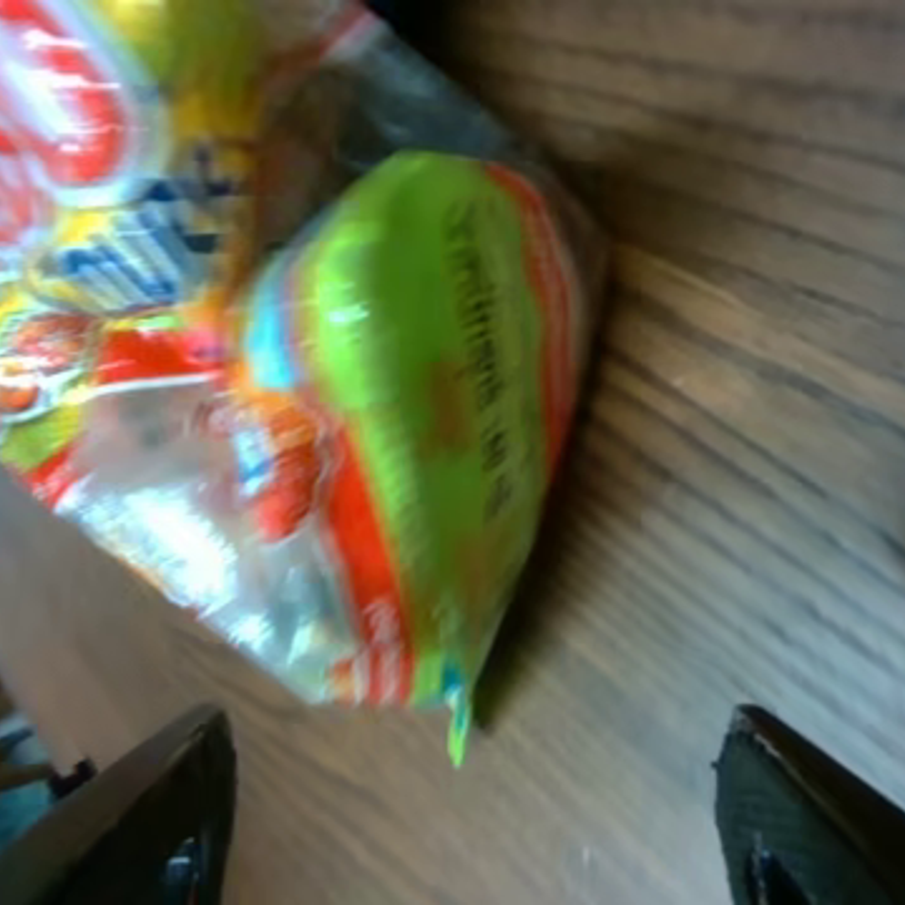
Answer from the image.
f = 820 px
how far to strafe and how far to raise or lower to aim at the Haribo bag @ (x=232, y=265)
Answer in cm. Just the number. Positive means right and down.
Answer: (-3.3, -4.7)
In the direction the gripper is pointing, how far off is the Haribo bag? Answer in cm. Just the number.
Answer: 4.1
